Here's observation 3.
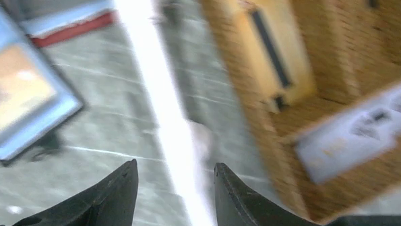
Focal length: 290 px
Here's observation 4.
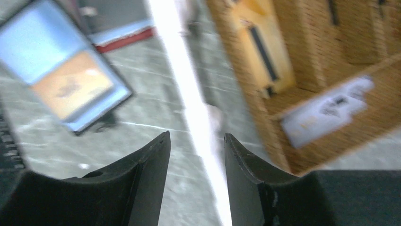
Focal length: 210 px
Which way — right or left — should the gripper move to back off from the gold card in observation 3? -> Right
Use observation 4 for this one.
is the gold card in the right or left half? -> Left
